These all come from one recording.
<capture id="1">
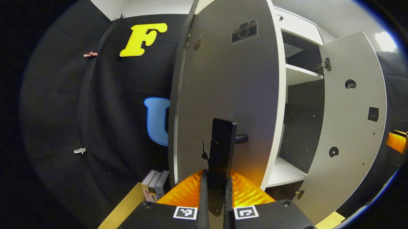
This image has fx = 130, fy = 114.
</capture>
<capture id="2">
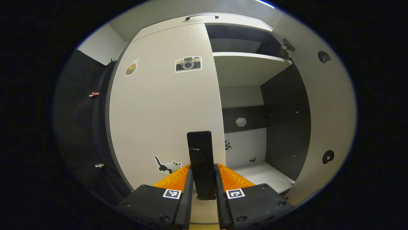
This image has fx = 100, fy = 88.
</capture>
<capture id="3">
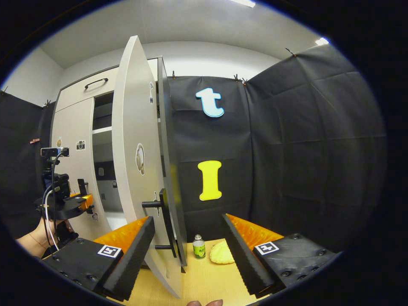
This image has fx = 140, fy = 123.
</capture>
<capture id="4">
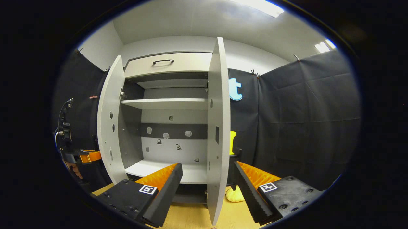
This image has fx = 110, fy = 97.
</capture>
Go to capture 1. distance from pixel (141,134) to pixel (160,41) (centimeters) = 50.1
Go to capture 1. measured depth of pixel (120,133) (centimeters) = 54.0
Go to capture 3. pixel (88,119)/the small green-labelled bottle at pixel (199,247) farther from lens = small green-labelled bottle at pixel (199,247)
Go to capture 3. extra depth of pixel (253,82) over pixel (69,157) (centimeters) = 74.2
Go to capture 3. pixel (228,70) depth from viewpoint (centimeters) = 111.6
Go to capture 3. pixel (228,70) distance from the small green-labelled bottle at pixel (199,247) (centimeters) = 156.6
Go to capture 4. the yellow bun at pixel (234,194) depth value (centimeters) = 45.0
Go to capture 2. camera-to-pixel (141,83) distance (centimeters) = 18.5
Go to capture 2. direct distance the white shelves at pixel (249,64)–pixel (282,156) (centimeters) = 40.8
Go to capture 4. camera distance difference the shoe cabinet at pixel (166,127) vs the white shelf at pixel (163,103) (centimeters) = 19.8
